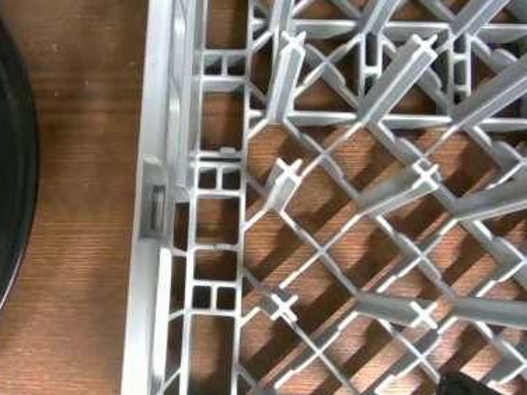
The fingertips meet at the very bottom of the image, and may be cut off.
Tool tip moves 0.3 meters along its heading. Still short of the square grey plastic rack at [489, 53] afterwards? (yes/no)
No.

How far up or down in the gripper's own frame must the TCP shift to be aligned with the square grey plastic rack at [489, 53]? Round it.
0.05 meters up.

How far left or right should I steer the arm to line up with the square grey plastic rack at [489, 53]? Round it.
0.16 meters right.

